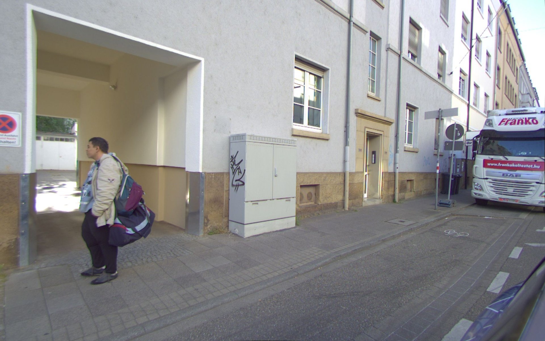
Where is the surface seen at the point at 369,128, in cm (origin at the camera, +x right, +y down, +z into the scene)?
(330, -124, 923)

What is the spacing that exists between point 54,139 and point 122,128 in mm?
21313

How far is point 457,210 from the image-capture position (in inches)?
355

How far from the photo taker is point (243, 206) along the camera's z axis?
5.16 metres

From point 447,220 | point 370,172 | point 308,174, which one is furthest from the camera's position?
point 370,172

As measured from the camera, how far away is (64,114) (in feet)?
39.6

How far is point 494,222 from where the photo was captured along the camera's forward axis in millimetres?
7682

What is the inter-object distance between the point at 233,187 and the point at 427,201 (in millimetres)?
8689

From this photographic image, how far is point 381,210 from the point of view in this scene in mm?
8389

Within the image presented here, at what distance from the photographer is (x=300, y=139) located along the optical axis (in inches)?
274

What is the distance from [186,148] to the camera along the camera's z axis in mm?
5303

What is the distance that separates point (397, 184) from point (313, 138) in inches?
207

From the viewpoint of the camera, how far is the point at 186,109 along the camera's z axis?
17.6 feet

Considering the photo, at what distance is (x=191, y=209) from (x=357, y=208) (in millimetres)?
5295

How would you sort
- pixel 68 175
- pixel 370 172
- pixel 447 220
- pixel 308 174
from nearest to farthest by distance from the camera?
pixel 308 174 < pixel 447 220 < pixel 370 172 < pixel 68 175

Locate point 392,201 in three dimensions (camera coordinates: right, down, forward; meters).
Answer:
(4.53, 1.21, 10.33)

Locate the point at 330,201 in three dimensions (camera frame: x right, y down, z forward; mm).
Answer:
(1731, 918, 7871)

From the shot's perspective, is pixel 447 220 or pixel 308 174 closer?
pixel 308 174

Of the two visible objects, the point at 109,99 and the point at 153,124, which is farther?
the point at 109,99

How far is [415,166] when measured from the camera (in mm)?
12220

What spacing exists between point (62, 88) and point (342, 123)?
11769 mm

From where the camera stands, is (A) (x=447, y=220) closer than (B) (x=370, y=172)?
Yes

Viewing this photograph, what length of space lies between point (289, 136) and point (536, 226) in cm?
687
